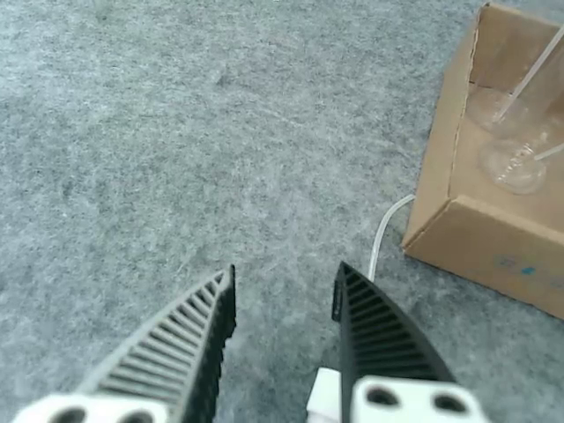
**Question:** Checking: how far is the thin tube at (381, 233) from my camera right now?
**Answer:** 19.6 centimeters.

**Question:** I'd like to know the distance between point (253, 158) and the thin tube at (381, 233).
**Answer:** 7.7 centimeters.

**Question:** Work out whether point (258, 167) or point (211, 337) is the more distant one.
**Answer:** Point (258, 167).

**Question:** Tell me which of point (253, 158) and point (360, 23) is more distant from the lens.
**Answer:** Point (360, 23).

